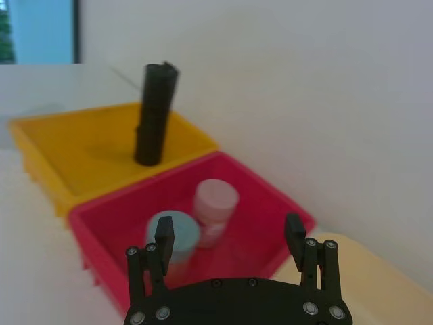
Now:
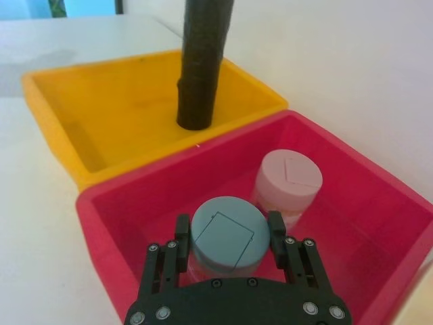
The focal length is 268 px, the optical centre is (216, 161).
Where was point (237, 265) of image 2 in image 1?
[180, 248]
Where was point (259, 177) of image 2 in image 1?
[196, 199]
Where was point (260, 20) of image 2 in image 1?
[200, 82]
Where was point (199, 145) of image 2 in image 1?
[154, 176]
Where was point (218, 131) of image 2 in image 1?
[168, 166]
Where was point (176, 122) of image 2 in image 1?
[134, 159]
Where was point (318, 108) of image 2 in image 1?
[244, 149]
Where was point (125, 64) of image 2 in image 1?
[93, 114]
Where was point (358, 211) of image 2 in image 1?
[268, 223]
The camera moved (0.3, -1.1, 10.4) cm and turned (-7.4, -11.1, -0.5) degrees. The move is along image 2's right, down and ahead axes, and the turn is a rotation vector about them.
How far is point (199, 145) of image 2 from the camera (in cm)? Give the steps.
In image 1: (154, 176)
Lens distortion: small
Corrected for the turn = (154, 176) rotated by (7.4, 11.1, 0.5) degrees = (207, 141)
Disparity in x = 207 - 199 = 8 px, too small to triangulate
Depth by eye ~ 24.1 cm
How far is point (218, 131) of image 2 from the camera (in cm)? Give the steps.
In image 1: (168, 166)
Lens distortion: small
Corrected for the turn = (168, 166) rotated by (7.4, 11.1, 0.5) degrees = (220, 131)
Disparity in x = 220 - 218 = 2 px, too small to triangulate
Depth by eye ~ 25.9 cm
